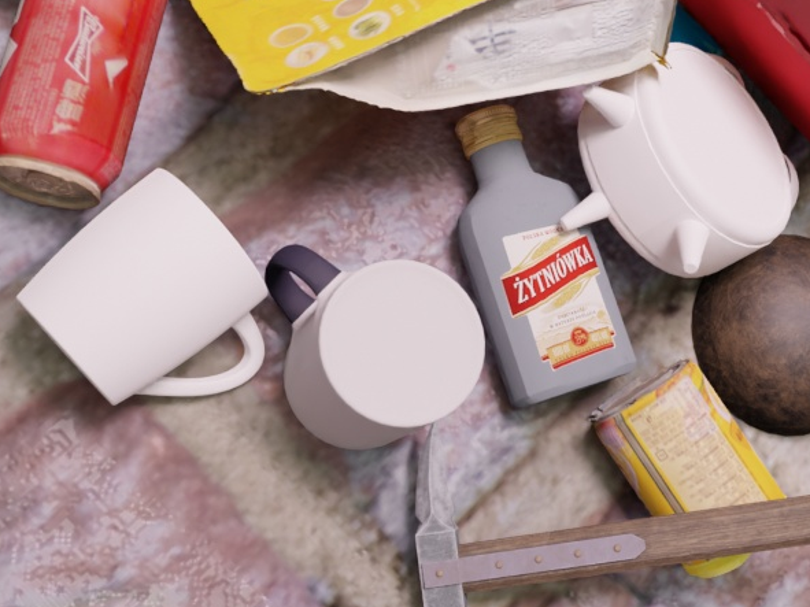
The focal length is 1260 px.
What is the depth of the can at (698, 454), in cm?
68.0
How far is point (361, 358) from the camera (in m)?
0.58
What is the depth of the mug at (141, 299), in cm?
60.5
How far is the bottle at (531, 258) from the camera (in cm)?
69.0
